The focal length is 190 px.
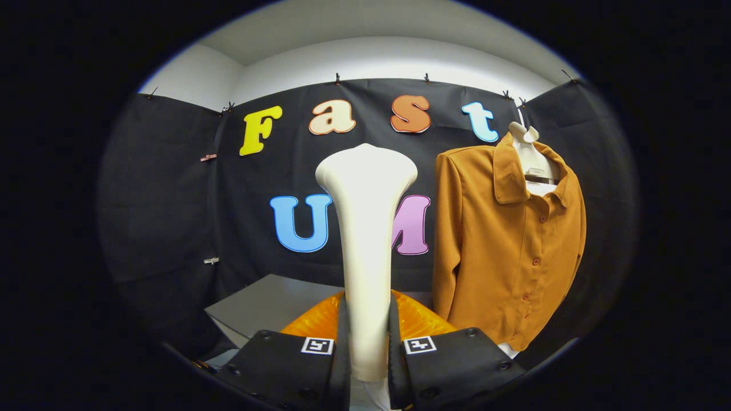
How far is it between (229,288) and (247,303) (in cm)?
85.5

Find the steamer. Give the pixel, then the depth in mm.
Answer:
[366,228], 122 mm

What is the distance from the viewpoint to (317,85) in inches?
30.77

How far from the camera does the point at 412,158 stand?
2.672 ft

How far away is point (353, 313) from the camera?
0.108 meters

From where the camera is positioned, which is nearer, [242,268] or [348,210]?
[348,210]

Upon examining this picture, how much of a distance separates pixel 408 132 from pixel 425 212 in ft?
1.475

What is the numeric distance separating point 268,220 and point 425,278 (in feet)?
2.752

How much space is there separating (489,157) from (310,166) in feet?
2.443

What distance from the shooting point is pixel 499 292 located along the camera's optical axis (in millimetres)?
269

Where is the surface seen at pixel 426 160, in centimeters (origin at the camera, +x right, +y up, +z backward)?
(26.6, 28.4, -81.1)

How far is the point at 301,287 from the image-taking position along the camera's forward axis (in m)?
0.479

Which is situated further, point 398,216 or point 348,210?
point 398,216

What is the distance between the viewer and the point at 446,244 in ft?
0.970

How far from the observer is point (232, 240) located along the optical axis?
85.6 centimetres

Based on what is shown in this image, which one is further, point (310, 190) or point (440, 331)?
point (310, 190)

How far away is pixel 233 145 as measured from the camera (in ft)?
2.676

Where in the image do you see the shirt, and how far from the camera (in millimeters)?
[509,251], 268 millimeters

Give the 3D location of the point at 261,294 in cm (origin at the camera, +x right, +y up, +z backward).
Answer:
(-30.5, -26.1, -41.5)

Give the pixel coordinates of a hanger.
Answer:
(527, 143)
